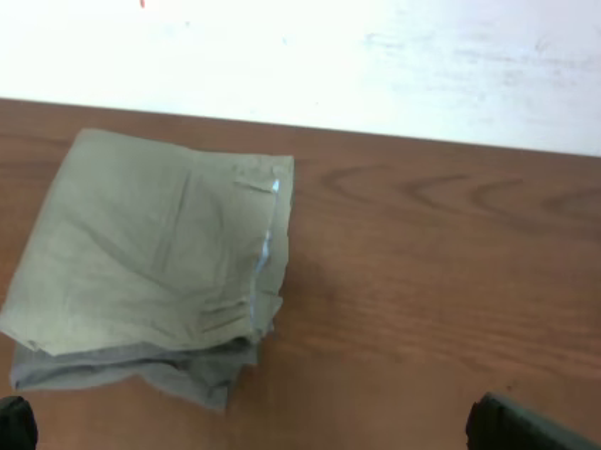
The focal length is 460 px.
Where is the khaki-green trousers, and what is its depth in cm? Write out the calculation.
Location: (156, 256)
Opposite edges: (23, 254), (279, 290)
Apparent size = sqrt((279 - 23)^2 + (290 - 254)^2) = 259 px
Real size: about 27.1 cm
Depth = focal length * real size / apparent size = 460 * 27.1 / 259 = 48.1 cm
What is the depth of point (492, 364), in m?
0.507
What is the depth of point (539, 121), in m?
0.647
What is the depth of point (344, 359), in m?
0.502
